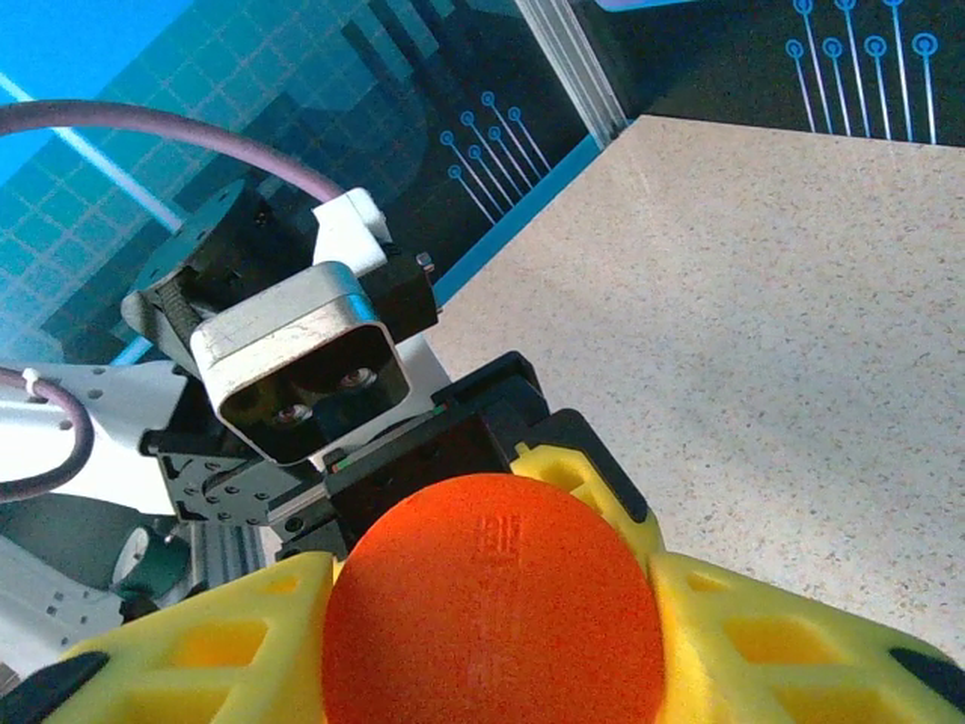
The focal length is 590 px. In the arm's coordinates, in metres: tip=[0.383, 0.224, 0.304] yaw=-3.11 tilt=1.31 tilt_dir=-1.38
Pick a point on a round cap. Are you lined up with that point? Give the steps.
Round cap: at (490, 602)
Spot straight below the gripper: (493, 587)
Offset right in the picture ≈ 0.007 m
Offset up in the picture ≈ -0.008 m
Picture right, in the arm's axes = (cos(yaw), sin(yaw)) = (cos(-3.11), sin(-3.11)) = (-1.000, -0.032)
Picture up, in the arm's axes = (-sin(yaw), cos(yaw)) = (0.032, -1.000)
Move = offset right * picture right + offset up * picture up = 0.007 * (-1.000, -0.032) + (-0.008) * (0.032, -1.000) = (-0.007, 0.008) m
Goal = tip + move = (0.383, 0.224) + (-0.007, 0.008) = (0.376, 0.232) m
Distance to move = sqrt((-0.007)^2 + 0.008^2) = 0.011 m
Lined up (within 0.02 m)? 0.011 < 0.02, so yes
